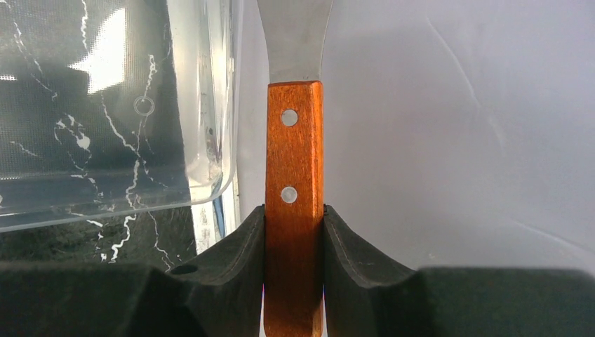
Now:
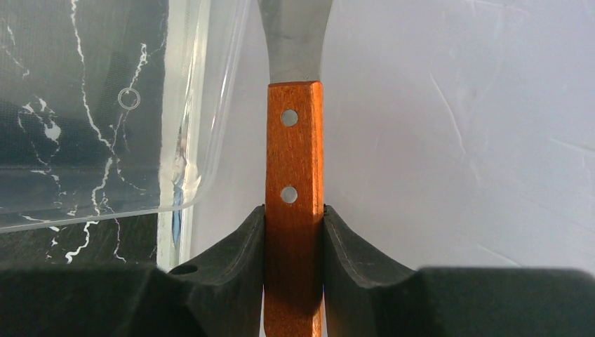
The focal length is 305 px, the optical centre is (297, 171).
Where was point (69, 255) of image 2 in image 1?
[114, 247]
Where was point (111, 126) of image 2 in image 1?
[133, 132]
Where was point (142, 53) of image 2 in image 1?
[150, 63]
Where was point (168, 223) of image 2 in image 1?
[205, 218]
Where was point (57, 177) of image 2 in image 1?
[93, 180]
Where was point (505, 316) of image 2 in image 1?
on the gripper
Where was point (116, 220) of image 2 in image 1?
[150, 215]
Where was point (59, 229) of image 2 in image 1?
[103, 224]
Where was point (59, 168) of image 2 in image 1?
[94, 172]
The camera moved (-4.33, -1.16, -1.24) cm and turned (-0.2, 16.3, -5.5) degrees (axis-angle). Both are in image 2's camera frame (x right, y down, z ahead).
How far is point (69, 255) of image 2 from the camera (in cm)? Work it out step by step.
In image 1: (114, 247)
Lens distortion: small
Without the rotation = (114, 247) rotated by (0.2, -16.3, 5.5) degrees = (-42, 238)
Parallax in x = -42 − 69 = -111 px
Pixels from centre = -42 − 297 = -339 px
Depth = (focal length × move right − pixels from centre × move ahead) / parallax = (305 × (-4.33) − (-339) × (-1.24)) / (-111) = (-1320.65 − 420.36) / (-111) = -1741.01 / (-111) = 15.7 cm
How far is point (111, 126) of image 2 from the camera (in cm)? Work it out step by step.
In image 1: (133, 132)
Lens distortion: small
Without the rotation = (133, 132) rotated by (0.2, -16.3, 5.5) degrees = (3, 98)
Parallax in x = 3 − 111 = -108 px
Pixels from centre = 3 − 297 = -294 px
Depth = (focal length × move right − pixels from centre × move ahead) / parallax = (305 × (-4.33) − (-294) × (-1.24)) / (-108) = (-1320.65 − 364.56) / (-108) = -1685.21 / (-108) = 15.6 cm
